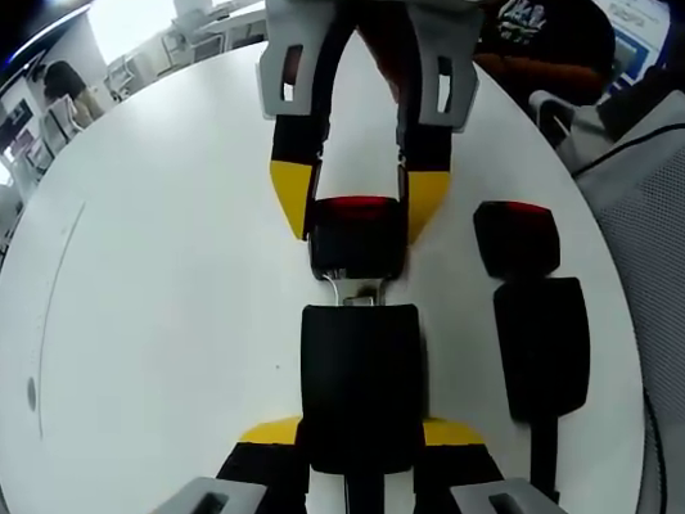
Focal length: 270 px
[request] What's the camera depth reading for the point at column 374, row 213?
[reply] 142 mm
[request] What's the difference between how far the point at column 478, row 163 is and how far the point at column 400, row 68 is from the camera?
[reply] 86 mm
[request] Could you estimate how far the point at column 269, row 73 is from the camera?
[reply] 100 mm
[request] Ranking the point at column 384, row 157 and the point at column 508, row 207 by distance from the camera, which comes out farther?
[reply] The point at column 384, row 157
